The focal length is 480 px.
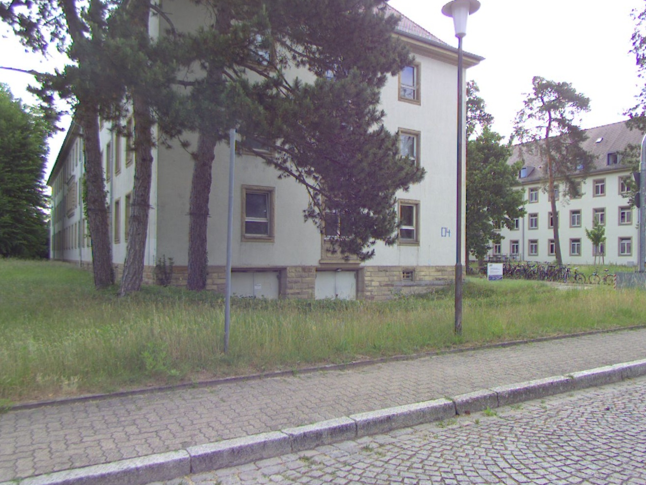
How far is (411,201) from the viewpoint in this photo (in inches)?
993

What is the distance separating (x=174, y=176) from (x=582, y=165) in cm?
4739

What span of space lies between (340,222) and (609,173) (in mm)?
57911

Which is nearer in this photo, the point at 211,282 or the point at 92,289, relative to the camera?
the point at 92,289

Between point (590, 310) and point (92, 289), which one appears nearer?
point (590, 310)

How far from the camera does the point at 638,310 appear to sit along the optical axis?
37.5 feet

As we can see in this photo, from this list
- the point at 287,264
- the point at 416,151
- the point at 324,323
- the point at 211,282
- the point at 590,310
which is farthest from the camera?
the point at 416,151

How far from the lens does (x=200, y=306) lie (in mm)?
9601

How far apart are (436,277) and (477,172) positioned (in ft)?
48.8

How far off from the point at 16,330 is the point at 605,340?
9216 mm

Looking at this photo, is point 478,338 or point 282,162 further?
point 282,162

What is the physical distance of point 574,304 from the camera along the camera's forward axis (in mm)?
11004

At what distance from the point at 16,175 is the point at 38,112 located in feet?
133

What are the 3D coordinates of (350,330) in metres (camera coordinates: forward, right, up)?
(7.54, 0.42, -1.32)

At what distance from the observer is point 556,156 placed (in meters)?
55.9

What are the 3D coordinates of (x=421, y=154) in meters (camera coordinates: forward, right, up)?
(25.40, 5.12, 4.40)

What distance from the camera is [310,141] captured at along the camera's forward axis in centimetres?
1340

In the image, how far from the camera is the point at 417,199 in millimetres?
25193

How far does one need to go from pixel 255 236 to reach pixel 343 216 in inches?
286

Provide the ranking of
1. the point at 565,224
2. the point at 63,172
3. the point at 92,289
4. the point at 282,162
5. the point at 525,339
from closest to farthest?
the point at 525,339
the point at 92,289
the point at 282,162
the point at 63,172
the point at 565,224

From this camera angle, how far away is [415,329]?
8032 millimetres

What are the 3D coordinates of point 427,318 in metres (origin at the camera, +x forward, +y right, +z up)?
(8.38, 1.80, -1.25)

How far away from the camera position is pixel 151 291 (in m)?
11.6
